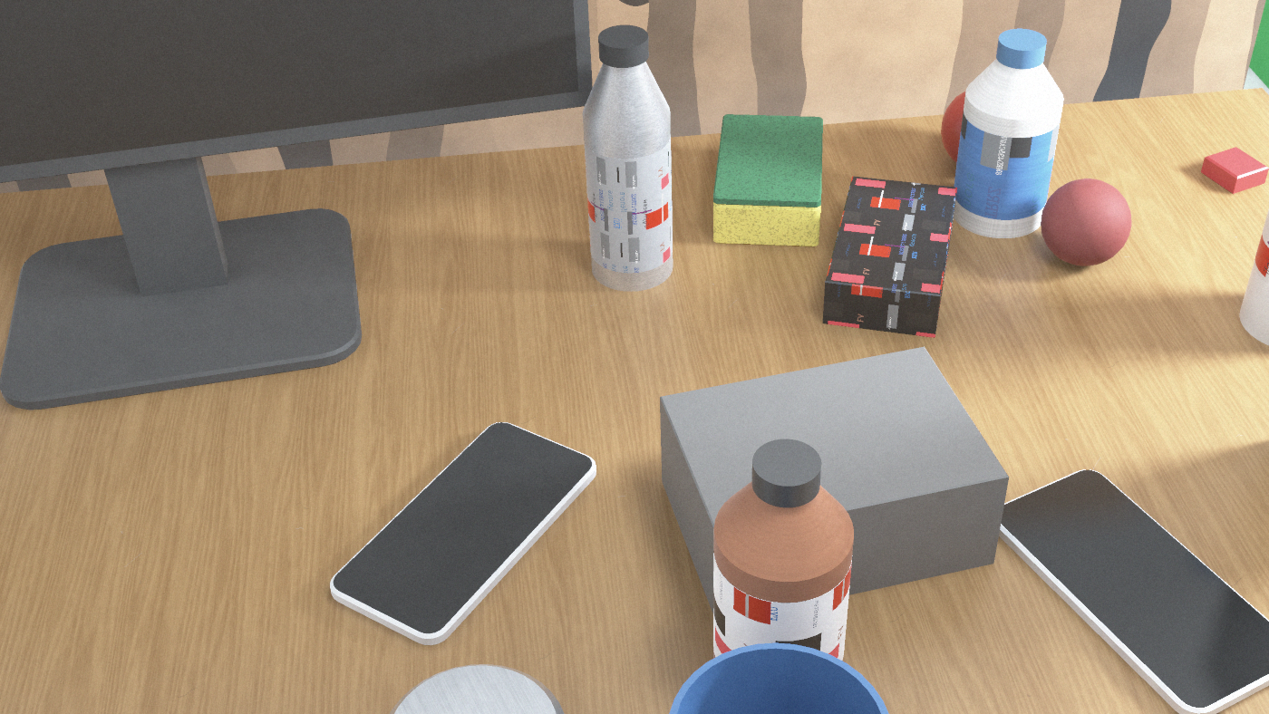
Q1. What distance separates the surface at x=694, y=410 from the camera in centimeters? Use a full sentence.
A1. Along the camera's viewing axis, the surface at x=694, y=410 is 78.9 centimetres out.

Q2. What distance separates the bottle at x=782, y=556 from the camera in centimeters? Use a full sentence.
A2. Along the camera's viewing axis, the bottle at x=782, y=556 is 65.2 centimetres out.

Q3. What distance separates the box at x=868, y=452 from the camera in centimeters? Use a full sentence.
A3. Along the camera's viewing axis, the box at x=868, y=452 is 76.0 centimetres out.

